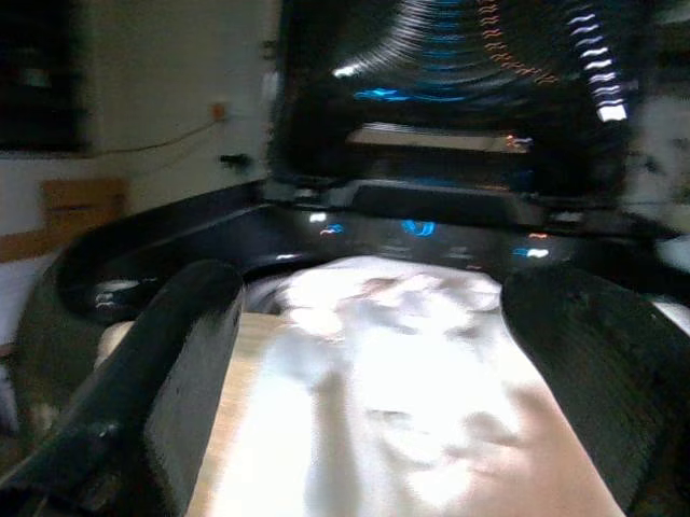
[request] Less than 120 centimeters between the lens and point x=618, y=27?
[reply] Yes.
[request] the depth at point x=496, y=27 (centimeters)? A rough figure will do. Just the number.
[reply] 53
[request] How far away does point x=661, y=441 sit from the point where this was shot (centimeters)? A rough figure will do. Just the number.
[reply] 6
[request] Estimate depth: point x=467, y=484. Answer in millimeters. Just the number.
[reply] 125
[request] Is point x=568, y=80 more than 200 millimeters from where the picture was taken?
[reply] Yes.
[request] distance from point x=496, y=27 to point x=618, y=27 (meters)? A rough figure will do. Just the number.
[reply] 0.13
